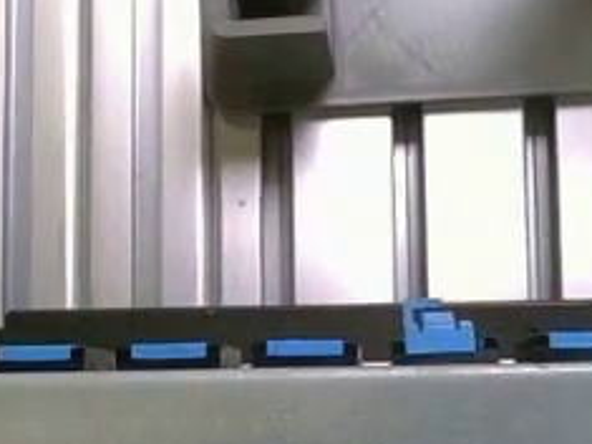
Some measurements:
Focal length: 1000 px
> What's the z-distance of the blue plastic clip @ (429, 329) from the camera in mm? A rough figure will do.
154 mm
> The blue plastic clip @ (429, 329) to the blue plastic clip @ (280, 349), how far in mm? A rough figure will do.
26 mm
